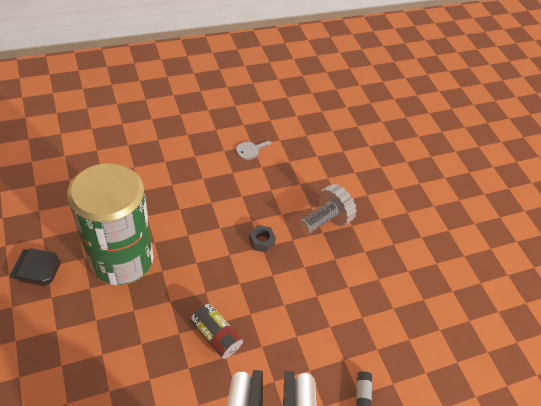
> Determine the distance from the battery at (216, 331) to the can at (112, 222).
around 0.143 m
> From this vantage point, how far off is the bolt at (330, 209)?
around 0.624 m
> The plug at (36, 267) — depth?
around 0.568 m
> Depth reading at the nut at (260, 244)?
around 0.608 m
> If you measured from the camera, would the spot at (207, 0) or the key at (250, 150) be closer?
the key at (250, 150)
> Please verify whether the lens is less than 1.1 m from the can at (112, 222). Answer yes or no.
yes
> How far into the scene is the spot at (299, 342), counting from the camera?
around 0.558 m
